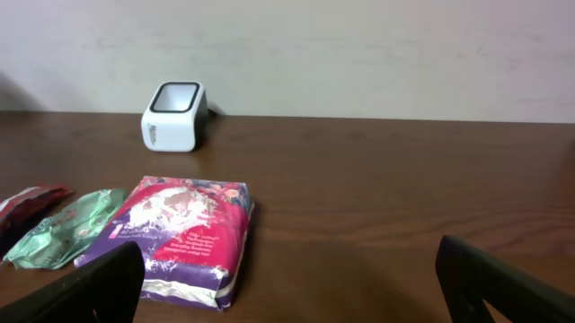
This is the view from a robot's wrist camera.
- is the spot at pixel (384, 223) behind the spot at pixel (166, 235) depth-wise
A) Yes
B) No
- A
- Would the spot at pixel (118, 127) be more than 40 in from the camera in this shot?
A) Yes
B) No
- B
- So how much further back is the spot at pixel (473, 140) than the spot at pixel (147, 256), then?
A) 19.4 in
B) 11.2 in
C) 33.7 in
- B
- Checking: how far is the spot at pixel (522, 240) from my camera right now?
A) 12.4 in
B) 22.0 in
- A
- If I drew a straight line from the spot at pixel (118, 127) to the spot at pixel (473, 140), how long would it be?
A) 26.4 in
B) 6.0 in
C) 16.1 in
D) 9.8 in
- A
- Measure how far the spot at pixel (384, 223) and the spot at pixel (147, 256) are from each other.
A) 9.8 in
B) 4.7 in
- A
